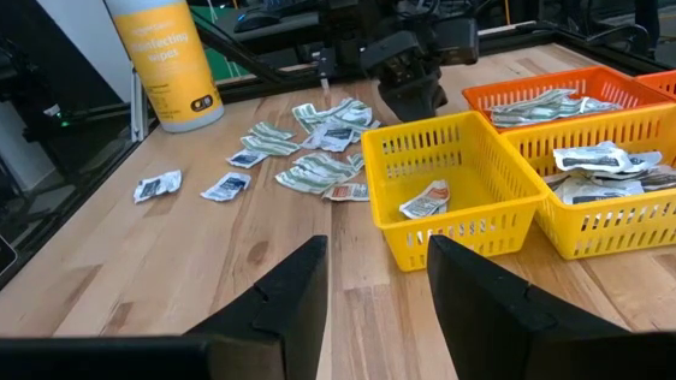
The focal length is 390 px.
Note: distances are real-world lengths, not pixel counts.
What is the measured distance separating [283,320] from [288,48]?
104.3cm

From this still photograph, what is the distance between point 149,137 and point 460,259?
0.666 m

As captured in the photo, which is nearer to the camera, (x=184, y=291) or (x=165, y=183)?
(x=184, y=291)

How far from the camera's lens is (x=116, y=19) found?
0.562 metres

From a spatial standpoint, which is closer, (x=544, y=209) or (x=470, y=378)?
(x=470, y=378)

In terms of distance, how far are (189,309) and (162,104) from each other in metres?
0.423

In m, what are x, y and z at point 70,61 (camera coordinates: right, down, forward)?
(-1.439, -0.690, 2.106)

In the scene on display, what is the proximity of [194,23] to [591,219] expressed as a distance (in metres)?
0.609

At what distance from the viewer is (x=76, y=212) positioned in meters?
0.477

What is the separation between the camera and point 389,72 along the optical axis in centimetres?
39.2

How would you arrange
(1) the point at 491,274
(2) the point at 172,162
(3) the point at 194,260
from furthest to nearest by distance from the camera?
(2) the point at 172,162, (3) the point at 194,260, (1) the point at 491,274

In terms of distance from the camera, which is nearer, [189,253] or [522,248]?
[522,248]

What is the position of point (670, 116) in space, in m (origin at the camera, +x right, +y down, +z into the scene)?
(0.273, -0.061, 0.312)

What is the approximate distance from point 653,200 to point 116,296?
40.0 cm

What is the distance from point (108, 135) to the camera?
0.744m

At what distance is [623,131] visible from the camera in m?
0.321

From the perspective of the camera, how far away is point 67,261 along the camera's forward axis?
15.32 inches

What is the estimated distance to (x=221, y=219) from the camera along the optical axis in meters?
0.399

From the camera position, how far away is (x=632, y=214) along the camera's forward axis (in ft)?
0.782

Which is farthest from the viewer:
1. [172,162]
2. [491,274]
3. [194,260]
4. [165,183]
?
[172,162]

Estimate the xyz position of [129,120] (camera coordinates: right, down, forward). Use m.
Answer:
(-0.367, -0.122, 0.690)

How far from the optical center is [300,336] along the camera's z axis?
0.070 metres

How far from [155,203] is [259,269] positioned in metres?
0.202
